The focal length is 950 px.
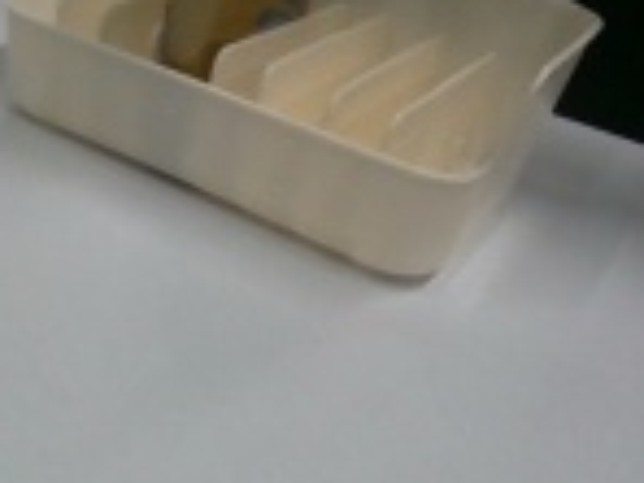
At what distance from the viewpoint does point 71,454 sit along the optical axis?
25.0 cm

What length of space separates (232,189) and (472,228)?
0.096 meters

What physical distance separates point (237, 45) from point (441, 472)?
189mm

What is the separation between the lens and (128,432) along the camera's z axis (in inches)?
10.38

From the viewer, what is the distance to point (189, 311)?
325 mm

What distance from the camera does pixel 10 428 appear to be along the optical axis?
251 millimetres

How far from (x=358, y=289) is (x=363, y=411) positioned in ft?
0.240

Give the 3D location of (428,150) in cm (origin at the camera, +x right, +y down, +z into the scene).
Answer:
(4.0, -3.5, 38.5)

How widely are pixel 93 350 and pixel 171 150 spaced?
0.121m

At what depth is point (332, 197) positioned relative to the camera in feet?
1.189

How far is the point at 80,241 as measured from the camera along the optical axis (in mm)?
345

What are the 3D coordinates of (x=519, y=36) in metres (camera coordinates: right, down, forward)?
(0.086, -0.091, 0.445)

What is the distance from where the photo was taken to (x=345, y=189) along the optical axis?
0.359m

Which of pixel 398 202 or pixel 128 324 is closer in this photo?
pixel 128 324

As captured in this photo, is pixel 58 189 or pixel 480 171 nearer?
pixel 480 171

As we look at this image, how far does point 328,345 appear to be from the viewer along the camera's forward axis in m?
0.328

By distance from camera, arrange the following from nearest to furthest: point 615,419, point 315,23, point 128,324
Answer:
1. point 128,324
2. point 615,419
3. point 315,23

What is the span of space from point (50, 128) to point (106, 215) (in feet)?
0.256

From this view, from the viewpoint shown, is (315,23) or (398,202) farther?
(315,23)

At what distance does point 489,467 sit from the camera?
0.294 metres

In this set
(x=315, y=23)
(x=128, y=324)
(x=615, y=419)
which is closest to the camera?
(x=128, y=324)

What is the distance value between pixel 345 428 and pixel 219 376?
0.042 meters

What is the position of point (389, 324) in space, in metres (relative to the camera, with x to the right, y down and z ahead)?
(0.023, 0.030, 0.351)
